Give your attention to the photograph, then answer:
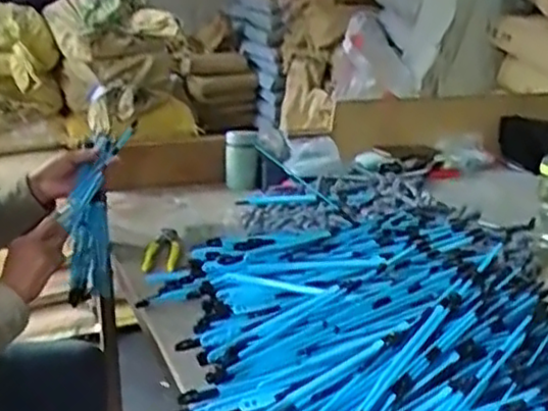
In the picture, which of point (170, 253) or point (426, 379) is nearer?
point (426, 379)

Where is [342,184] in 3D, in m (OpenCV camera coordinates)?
(0.125, -0.039, 1.322)

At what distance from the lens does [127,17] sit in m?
2.138

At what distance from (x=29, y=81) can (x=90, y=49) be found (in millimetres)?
203

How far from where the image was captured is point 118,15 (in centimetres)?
214.1

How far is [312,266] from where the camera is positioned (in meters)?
0.812

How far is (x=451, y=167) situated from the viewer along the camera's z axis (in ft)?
5.086

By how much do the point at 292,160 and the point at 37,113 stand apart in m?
1.108

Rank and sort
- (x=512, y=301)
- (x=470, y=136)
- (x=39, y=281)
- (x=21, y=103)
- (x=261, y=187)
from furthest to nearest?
(x=21, y=103) > (x=470, y=136) > (x=261, y=187) > (x=39, y=281) > (x=512, y=301)

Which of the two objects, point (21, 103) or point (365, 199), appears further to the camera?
point (21, 103)

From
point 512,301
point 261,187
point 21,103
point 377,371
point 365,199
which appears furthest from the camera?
point 21,103

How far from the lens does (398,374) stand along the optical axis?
59.0cm

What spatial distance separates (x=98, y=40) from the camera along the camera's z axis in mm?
2172

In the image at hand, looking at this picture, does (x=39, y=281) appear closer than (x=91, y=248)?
Yes

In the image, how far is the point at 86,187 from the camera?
41.89 inches

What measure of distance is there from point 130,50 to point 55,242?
52.79 inches

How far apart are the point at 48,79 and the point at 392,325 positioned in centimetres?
175.1

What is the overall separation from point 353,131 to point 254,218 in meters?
0.459

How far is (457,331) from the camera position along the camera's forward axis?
624 millimetres

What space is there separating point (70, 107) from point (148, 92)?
254 mm

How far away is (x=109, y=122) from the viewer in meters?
2.156

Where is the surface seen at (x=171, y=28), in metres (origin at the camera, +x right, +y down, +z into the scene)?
(-0.307, -0.535, 2.161)

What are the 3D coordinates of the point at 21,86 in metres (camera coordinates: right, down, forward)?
(-0.734, -0.348, 2.085)
